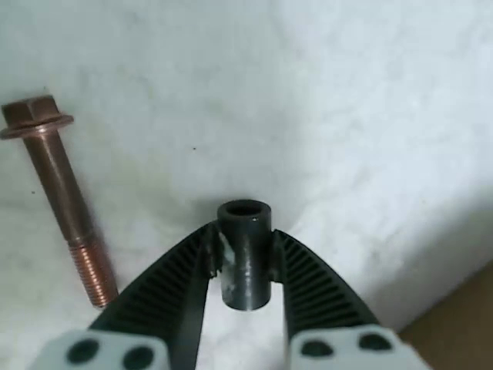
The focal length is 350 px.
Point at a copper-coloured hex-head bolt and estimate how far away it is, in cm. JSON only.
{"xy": [61, 200], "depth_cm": 12.1}
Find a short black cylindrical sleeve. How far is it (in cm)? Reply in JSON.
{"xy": [245, 254], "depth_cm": 12.0}
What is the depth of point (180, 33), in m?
0.116
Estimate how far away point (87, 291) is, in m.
0.135
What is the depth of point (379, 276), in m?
0.152
